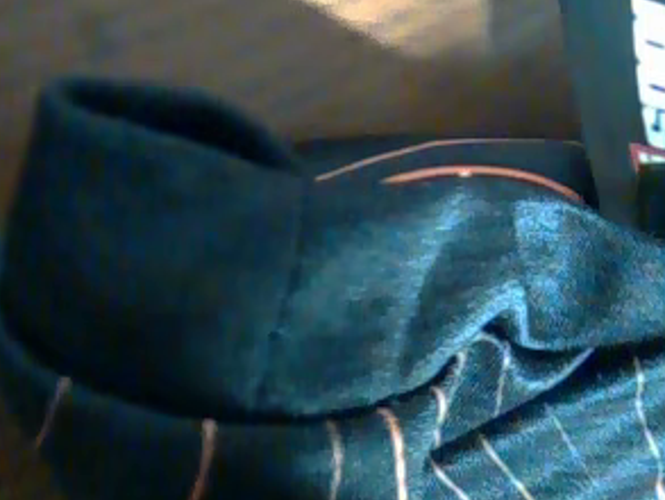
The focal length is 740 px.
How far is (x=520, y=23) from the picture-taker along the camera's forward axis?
110 mm

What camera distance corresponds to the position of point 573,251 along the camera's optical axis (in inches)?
3.63

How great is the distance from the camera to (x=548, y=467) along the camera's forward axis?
106 millimetres

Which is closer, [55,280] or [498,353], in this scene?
[55,280]

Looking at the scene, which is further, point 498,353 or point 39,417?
point 498,353

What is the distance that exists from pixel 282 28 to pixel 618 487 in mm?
85

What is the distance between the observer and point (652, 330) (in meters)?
0.11

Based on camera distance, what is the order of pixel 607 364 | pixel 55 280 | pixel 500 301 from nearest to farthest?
pixel 55 280 → pixel 500 301 → pixel 607 364

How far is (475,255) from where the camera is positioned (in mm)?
83

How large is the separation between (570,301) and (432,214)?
2.8 cm

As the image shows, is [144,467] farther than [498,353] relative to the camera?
No

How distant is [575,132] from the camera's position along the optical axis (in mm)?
125

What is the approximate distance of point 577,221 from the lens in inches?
3.59

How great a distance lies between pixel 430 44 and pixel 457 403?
0.05 m

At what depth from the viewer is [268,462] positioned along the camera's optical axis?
0.228 ft

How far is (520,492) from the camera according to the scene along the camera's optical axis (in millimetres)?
105

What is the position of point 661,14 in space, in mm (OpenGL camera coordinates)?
(53, 38, -122)

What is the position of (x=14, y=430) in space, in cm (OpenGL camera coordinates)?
(-3.2, -1.8, -7.3)

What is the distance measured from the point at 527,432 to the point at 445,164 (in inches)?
1.54

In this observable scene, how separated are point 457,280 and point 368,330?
12mm

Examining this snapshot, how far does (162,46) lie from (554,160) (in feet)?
0.21

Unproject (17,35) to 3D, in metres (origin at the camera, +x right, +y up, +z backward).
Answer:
(-0.029, 0.019, -0.066)

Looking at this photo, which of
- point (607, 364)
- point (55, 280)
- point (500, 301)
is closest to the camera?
point (55, 280)
